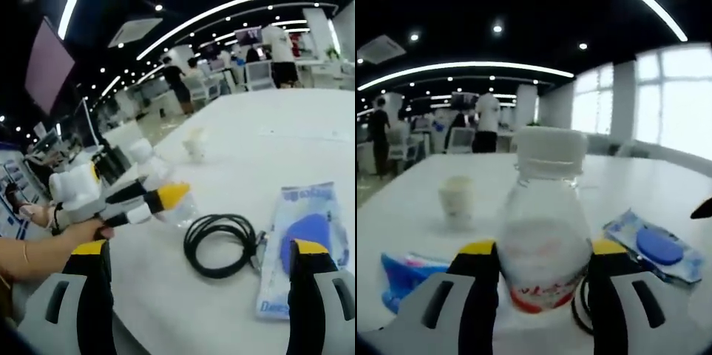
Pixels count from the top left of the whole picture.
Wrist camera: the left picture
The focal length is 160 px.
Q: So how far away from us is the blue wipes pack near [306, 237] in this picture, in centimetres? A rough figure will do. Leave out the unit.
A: 15
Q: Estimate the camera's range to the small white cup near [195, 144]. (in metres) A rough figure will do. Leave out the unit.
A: 0.40
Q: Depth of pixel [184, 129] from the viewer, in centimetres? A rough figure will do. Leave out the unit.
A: 74
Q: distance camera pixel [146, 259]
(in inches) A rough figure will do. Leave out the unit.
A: 11
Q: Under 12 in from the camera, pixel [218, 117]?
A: nope
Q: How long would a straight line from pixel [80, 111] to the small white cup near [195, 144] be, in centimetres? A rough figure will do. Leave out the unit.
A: 61
